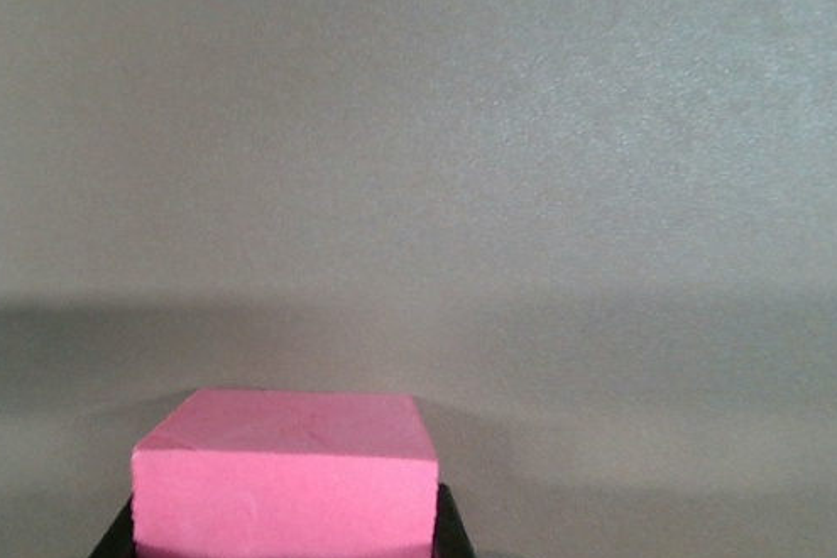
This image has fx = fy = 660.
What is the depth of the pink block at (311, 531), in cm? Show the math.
Physical size ~ 5.7 cm
Opposite edges: (136, 531), (432, 531)
Size in the image = 432 - 136 = 296 px
Depth = focal length * physical size / size in the image = 660 * 5.7 / 296 = 12.7 cm
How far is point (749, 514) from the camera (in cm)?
17.9
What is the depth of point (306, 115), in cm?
17.9
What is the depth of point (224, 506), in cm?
12.6
